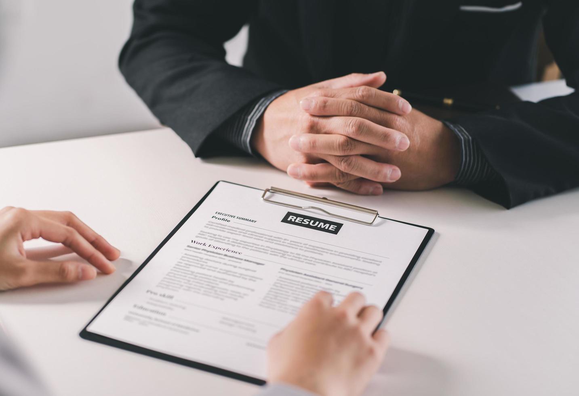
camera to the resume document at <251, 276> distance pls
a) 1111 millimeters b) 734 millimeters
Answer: b)
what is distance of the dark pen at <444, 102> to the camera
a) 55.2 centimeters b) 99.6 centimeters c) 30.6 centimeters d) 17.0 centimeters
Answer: b)
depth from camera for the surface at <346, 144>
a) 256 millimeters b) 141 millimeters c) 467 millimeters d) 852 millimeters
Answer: d)
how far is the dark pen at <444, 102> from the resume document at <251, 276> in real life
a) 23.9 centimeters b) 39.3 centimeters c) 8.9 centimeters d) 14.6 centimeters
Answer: b)
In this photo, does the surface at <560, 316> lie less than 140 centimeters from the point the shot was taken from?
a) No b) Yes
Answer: b)
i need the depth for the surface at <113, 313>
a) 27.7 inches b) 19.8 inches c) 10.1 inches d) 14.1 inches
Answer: a)
